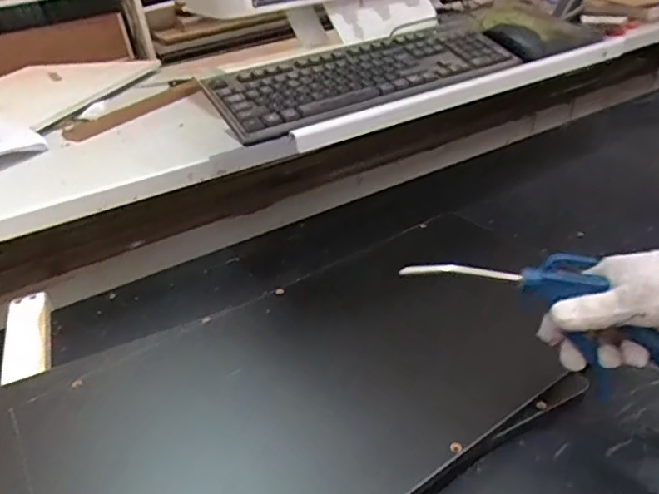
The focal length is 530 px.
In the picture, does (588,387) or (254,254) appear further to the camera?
(254,254)

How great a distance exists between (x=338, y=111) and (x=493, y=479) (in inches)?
17.69

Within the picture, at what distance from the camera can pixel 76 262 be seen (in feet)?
3.49

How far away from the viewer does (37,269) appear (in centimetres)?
104.0

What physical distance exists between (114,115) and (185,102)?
0.14 m

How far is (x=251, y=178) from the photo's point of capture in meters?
1.16

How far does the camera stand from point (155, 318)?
688 mm

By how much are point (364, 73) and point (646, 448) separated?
54.2 centimetres

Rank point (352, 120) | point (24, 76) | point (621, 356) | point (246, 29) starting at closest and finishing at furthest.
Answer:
point (621, 356) < point (352, 120) < point (24, 76) < point (246, 29)

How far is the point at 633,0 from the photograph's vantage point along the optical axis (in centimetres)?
152.6

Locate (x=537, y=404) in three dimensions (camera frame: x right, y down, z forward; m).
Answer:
(0.195, 0.148, 0.499)

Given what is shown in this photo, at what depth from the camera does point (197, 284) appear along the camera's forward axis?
0.75m

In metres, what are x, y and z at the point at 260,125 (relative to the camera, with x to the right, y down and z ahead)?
(-0.082, -0.145, 0.633)

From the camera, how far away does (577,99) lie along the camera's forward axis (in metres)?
1.80

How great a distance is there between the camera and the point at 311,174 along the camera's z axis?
1.20 meters

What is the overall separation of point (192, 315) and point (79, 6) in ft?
5.45

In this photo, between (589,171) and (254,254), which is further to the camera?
(589,171)

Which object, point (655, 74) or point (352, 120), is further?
point (655, 74)

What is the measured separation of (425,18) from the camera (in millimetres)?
923

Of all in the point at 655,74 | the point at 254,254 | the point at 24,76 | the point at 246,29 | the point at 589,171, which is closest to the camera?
the point at 254,254

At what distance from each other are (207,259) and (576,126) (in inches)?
33.85

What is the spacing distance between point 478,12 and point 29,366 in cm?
91.5

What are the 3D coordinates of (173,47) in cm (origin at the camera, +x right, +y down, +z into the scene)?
(-59.8, -76.4, 204.1)
